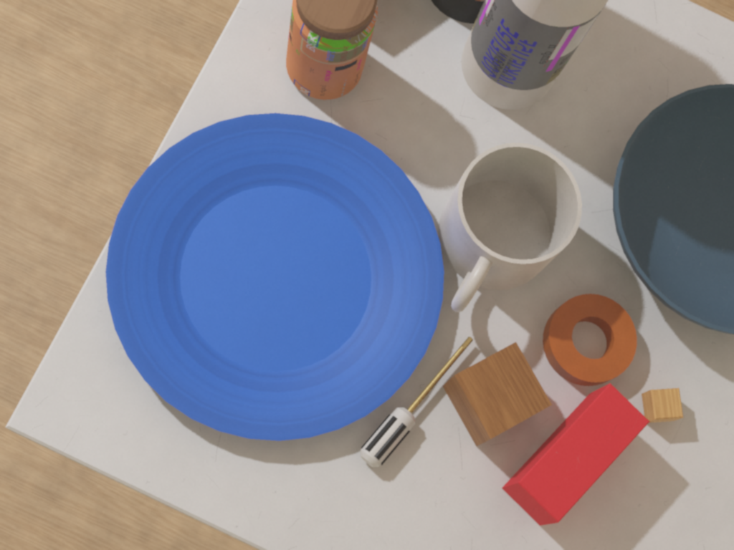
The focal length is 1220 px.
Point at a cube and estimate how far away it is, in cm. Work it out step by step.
Location: (662, 404)
Edges: (660, 389), (664, 421)
Size in pixels = sqrt((664 - 660)^2 + (421 - 389)^2) = 32 px
Actual size ≈ 2.3 cm
Distance = focal length * actual size / size in pixels = 1220 * 2.3 / 32 = 87.7 cm
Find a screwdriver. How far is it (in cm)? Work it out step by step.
Location: (401, 421)
Edges: (366, 462), (471, 338)
Size in pixels = sqrt((471 - 366)^2 + (462 - 338)^2) = 162 px
Actual size ≈ 12.1 cm
Distance = focal length * actual size / size in pixels = 1220 * 12.1 / 162 = 91.1 cm
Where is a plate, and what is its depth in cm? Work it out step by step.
Location: (274, 276)
Edges: (157, 159), (392, 394)
Size in pixels = sqrt((392 - 157)^2 + (394 - 159)^2) = 332 px
Actual size ≈ 24.3 cm
Distance = focal length * actual size / size in pixels = 1220 * 24.3 / 332 = 89.3 cm
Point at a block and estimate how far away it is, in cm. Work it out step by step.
Location: (575, 455)
Edges: (524, 510), (627, 400)
Size in pixels = sqrt((627 - 524)^2 + (510 - 400)^2) = 151 px
Actual size ≈ 10.7 cm
Distance = focal length * actual size / size in pixels = 1220 * 10.7 / 151 = 86.5 cm
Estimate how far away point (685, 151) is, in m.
0.96
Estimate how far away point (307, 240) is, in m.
0.91
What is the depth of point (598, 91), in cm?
97.0
